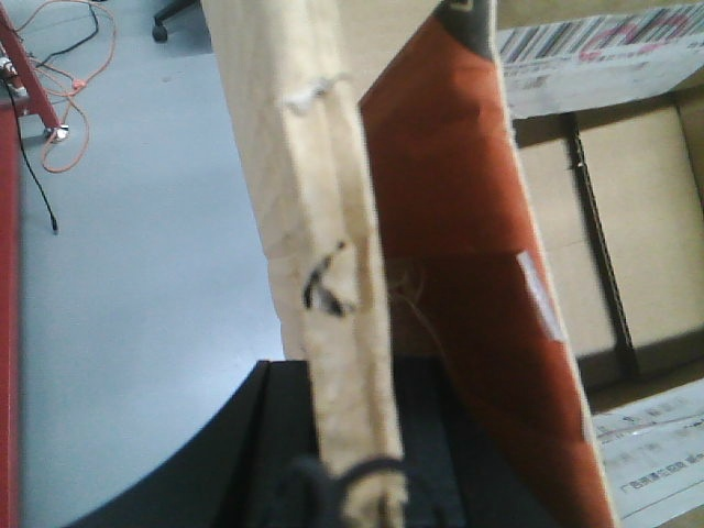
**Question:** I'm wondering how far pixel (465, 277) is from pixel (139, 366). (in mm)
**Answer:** ~1015 millimetres

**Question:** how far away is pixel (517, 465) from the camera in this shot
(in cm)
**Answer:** ~13.0 centimetres

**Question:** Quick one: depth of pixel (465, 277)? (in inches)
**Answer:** ~5.5 inches

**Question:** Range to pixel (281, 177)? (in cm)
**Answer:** ~9.6 centimetres

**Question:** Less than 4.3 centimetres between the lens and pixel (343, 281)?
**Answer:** No

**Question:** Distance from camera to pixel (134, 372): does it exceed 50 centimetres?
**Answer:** Yes

